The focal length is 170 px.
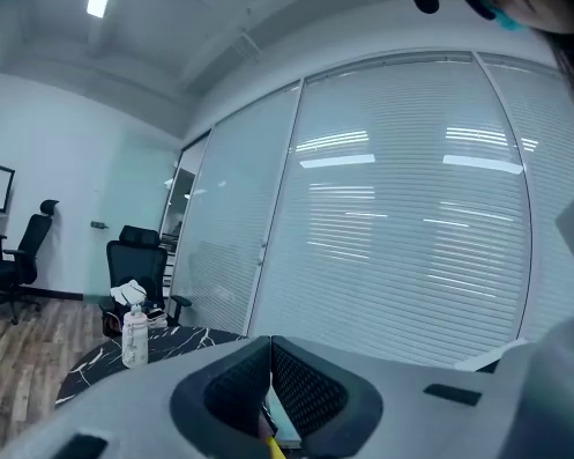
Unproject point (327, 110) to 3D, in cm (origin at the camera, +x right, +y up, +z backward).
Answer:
(23.8, 67.9, -90.9)

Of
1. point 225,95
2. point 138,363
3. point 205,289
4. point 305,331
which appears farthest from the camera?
point 225,95

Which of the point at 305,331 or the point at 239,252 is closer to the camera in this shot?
the point at 305,331

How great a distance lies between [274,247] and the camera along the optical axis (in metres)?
0.856

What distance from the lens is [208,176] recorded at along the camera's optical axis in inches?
56.96

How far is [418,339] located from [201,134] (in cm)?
256.6

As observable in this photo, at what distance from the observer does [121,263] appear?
987 millimetres

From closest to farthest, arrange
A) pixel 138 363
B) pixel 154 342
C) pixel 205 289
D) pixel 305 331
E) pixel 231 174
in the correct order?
1. pixel 138 363
2. pixel 154 342
3. pixel 305 331
4. pixel 205 289
5. pixel 231 174

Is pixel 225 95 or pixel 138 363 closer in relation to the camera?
pixel 138 363

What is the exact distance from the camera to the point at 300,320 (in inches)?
27.01

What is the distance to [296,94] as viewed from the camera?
42.41 inches

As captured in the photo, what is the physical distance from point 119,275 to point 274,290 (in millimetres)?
1203

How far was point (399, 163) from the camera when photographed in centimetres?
64.3

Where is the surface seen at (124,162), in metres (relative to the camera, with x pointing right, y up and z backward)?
(-1.989, 0.914, -1.607)

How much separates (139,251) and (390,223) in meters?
1.706

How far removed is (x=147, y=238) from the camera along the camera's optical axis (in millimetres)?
1232

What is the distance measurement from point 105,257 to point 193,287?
1504 millimetres

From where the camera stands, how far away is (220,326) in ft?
3.033

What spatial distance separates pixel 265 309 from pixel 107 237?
217.8 cm

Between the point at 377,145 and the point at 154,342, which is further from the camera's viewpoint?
the point at 377,145

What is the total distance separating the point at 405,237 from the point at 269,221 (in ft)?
2.011

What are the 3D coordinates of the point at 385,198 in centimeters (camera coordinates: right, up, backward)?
(38.1, 12.6, -64.4)

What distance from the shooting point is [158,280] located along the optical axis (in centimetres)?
121.2
